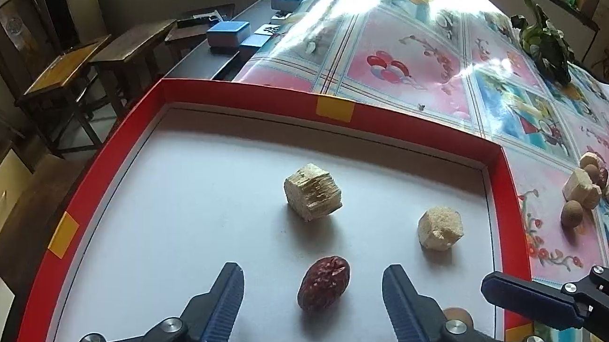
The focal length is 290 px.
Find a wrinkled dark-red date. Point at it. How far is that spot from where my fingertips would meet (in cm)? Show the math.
Where the fingertips would meet: at (311, 277), depth ≈ 13.1 cm
Wrinkled dark-red date: at (324, 283), depth ≈ 12.9 cm
Forward = object depth - fingertip depth = 12.9 - 13.1 = -0.2 cm
Right of the fingertips ≈ 0.6 cm
Down from the fingertips ≈ 0.3 cm
Distance = sqrt(forward^2 + right^2 + down^2) = sqrt((-0.2)^2 + 0.6^2 + 0.3^2) = 0.7 cm
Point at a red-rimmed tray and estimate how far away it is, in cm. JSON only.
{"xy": [410, 118], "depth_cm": 18.0}
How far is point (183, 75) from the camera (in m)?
0.250
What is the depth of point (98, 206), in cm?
14.9
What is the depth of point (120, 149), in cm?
16.3
